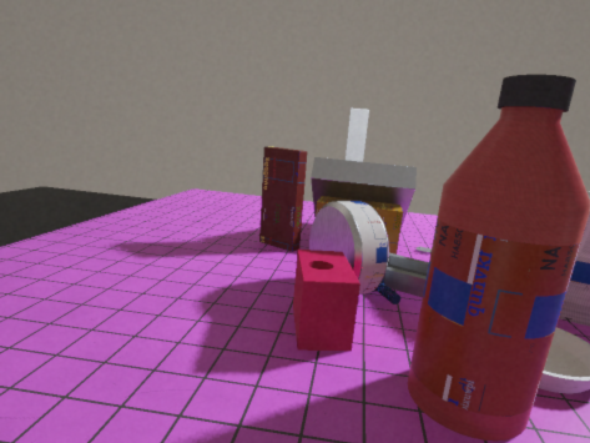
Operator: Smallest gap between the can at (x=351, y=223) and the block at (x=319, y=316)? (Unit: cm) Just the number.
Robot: 0.4
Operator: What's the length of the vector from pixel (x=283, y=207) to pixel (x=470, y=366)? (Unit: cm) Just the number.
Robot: 30.6
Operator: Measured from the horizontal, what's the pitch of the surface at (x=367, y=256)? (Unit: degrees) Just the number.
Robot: 80
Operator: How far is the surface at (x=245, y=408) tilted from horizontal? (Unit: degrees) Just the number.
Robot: 0
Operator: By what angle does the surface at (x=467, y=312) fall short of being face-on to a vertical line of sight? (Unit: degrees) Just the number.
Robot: 90
